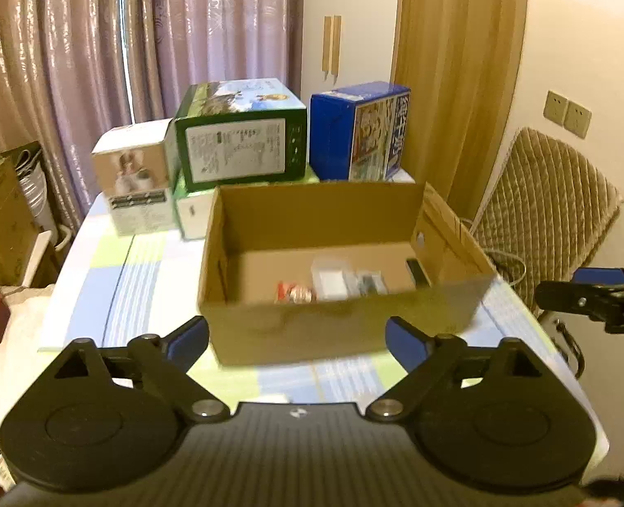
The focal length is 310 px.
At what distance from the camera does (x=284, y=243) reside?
1.639ft

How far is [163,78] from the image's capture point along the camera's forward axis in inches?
42.82

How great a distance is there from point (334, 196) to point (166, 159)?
0.278 metres

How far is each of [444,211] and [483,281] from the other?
140 millimetres

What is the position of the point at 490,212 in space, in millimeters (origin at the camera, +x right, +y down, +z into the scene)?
(614, -137, 922)

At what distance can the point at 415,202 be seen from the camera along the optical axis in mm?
482

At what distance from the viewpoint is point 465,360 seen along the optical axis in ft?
0.272

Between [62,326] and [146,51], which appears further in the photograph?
[146,51]

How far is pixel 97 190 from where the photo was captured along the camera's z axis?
4.232ft

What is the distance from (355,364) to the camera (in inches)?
14.41

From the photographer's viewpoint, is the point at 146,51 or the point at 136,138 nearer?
the point at 136,138

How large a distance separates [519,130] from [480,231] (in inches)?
15.21

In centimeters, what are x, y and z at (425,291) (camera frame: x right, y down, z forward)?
(11.6, 3.8, 29.7)

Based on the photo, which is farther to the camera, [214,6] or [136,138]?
[214,6]

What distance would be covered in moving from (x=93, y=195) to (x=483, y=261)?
5.528 feet

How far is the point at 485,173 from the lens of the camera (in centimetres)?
96.1

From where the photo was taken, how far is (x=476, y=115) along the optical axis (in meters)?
0.783
